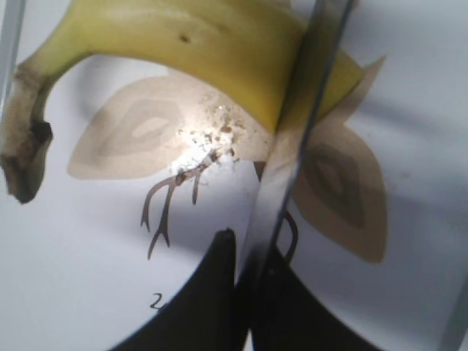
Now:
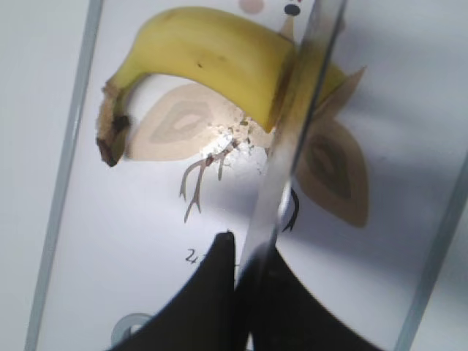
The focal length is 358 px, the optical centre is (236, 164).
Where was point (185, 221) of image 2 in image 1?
[148, 258]
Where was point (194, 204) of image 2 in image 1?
[160, 235]
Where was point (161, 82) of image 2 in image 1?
[111, 72]
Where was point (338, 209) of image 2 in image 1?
[348, 240]
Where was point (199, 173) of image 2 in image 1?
[166, 195]
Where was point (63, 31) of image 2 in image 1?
out of view
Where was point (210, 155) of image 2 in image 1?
[181, 171]
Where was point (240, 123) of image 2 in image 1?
[222, 129]
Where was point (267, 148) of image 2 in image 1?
[256, 162]
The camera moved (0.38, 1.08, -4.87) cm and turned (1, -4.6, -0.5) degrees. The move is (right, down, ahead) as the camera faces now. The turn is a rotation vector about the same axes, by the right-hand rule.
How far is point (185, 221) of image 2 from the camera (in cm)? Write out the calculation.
In image 1: (148, 258)
Lens distortion: small
With the camera's turn undone = (148, 258) rotated by (-1, 4.6, 0.5) degrees = (177, 262)
Parallax in y = 262 - 221 = 41 px
Pixels from centre = 262 - 164 = 98 px
Depth = (focal length * move down - pixels from centre * move ahead) / parallax = (358 * 1.08 - 98 * (-4.87)) / 41 = (386.64 - (-477.26)) / 41 = 863.9 / 41 = 21.1 cm
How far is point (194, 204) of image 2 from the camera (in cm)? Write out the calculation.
In image 1: (160, 235)
Lens distortion: small
With the camera's turn undone = (160, 235) rotated by (-1, 4.6, 0.5) degrees = (189, 240)
Parallax in y = 240 - 204 = 36 px
Pixels from centre = 240 - 164 = 76 px
Depth = (focal length * move down - pixels from centre * move ahead) / parallax = (358 * 1.08 - 76 * (-4.87)) / 36 = (386.64 - (-370.12)) / 36 = 756.76 / 36 = 21.0 cm
